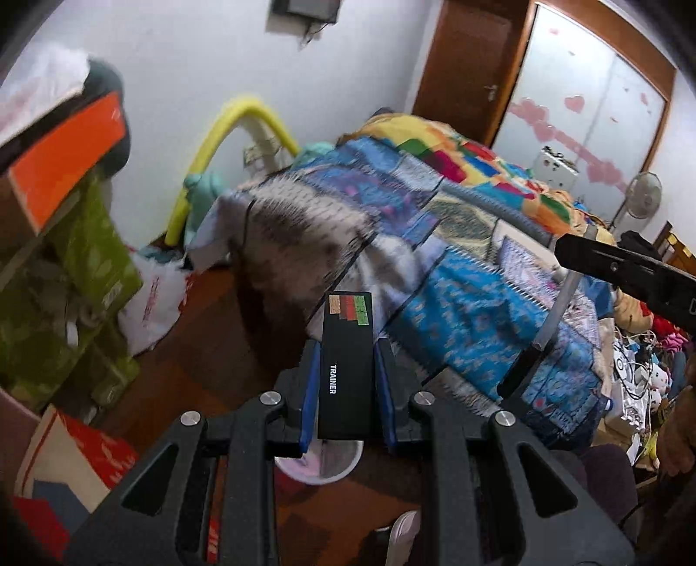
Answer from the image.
| distance the pale pink round bin located at (322, 462) to the white plastic bag located at (152, 305) | 646 mm |
| closer one (the pale pink round bin located at (322, 462), the black box located at (347, 362)) | The black box |
| camera-to-white plastic bag located at (152, 305) distance | 638 mm |
| range to the spot at pixel (156, 159) | 697 mm |
| sensor-to-patchwork blanket located at (435, 244) distance | 479 mm |
